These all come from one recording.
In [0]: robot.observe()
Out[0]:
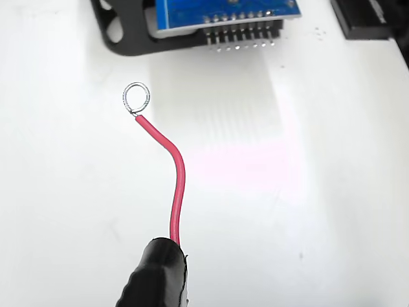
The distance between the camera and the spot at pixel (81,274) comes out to 27.4cm.
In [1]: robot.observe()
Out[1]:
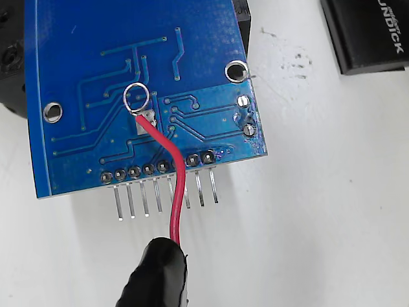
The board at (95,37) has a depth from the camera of 16.0cm.
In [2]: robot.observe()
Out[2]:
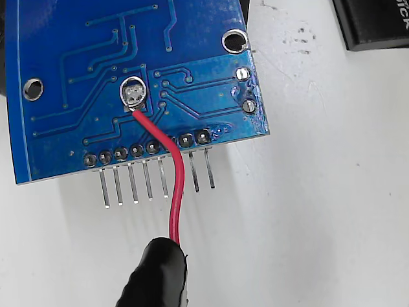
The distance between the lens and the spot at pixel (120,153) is 13.6cm.
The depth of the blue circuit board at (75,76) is 13.9cm.
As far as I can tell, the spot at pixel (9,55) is 14.1cm from the camera.
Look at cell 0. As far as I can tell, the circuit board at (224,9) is 25.5cm from the camera.
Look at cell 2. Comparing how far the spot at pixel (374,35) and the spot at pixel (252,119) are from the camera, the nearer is the spot at pixel (252,119).
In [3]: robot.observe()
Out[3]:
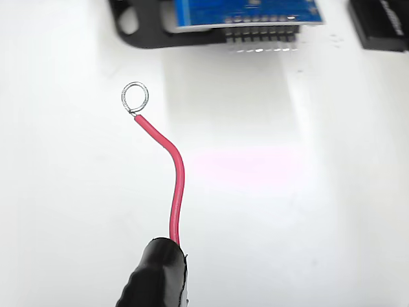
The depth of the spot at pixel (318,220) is 27.4cm.
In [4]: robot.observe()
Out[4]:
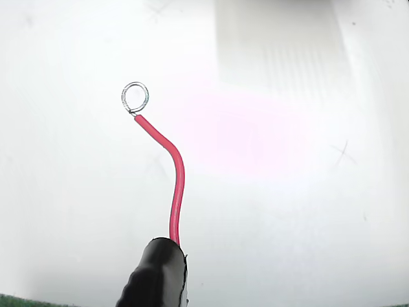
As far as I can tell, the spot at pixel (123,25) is 30.3cm from the camera.
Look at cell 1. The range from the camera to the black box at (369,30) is 22.3cm.
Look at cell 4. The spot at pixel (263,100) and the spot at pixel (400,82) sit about 10.0cm from each other.
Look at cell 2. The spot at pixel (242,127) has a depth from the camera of 13.7cm.
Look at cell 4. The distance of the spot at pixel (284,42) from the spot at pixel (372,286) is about 17.0cm.
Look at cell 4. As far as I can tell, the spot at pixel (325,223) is 23.9cm from the camera.
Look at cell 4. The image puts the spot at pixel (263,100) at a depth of 27.2cm.
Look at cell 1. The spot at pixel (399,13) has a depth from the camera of 22.2cm.
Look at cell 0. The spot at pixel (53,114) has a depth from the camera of 33.2cm.
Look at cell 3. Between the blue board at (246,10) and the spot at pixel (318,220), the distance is 13.7cm.
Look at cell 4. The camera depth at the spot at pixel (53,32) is 30.4cm.
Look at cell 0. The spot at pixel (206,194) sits 29.3cm from the camera.
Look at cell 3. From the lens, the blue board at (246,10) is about 24.4cm away.
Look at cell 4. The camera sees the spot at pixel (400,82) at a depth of 27.7cm.
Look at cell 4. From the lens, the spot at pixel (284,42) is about 29.2cm away.
